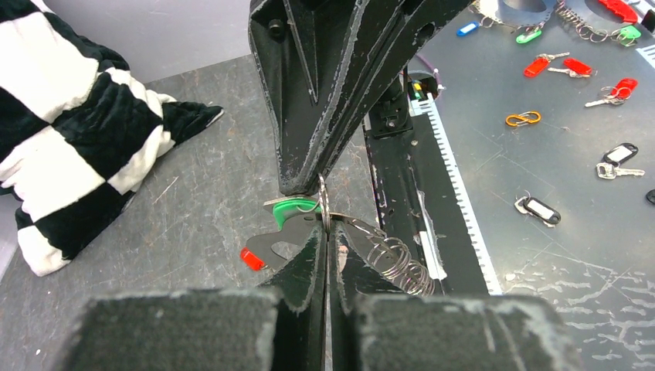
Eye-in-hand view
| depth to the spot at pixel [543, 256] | 414 mm |
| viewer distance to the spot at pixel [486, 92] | 580 mm |
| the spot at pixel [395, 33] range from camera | 121 mm |
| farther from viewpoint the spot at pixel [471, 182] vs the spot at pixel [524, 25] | the spot at pixel [524, 25] |
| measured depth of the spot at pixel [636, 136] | 470 mm |
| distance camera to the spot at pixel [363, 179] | 543 mm |
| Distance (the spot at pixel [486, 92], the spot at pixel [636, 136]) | 218 mm |
